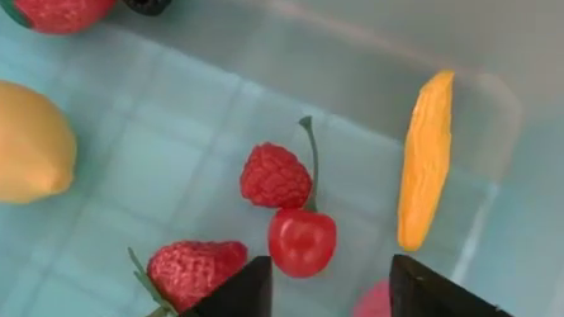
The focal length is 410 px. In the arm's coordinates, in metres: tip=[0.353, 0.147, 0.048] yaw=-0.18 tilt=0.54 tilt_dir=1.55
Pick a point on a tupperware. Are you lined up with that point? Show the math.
Tupperware: at (546, 226)
Where the gripper would land: (334, 277)
Gap right in the image ≈ 0.079 m
Gap up in the image ≈ 0.019 m
Image right, in the arm's axes = (cos(yaw), sin(yaw)) = (cos(-0.18), sin(-0.18)) = (0.984, -0.179)
Image up, in the arm's axes = (-sin(yaw), cos(yaw)) = (0.179, 0.984)
Move = gap right * image right + gap up * image up = 0.079 * (0.984, -0.179) + 0.019 * (0.179, 0.984) = (0.081, 0.005) m
Target = tip + move = (0.353, 0.147) + (0.081, 0.005) = (0.434, 0.152) m
Length of the move = sqrt(0.081^2 + 0.005^2) = 0.081 m
Lined up (within 0.02 m)? 0.081 >= 0.02, so no
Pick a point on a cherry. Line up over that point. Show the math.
Cherry: at (302, 241)
Where the gripper would land: (334, 277)
Gap right in the image ≈ -0.011 m
Gap up in the image ≈ 0.012 m
Image right, in the arm's axes = (cos(yaw), sin(yaw)) = (cos(-0.18), sin(-0.18)) = (0.984, -0.179)
Image up, in the arm's axes = (-sin(yaw), cos(yaw)) = (0.179, 0.984)
Move = gap right * image right + gap up * image up = -0.011 * (0.984, -0.179) + 0.012 * (0.179, 0.984) = (-0.009, 0.014) m
Target = tip + move = (0.353, 0.147) + (-0.009, 0.014) = (0.344, 0.161) m
Length of the move = sqrt((-0.009)^2 + 0.014^2) = 0.017 m
Already lined up (within 0.02 m)? 0.017 < 0.02, so yes
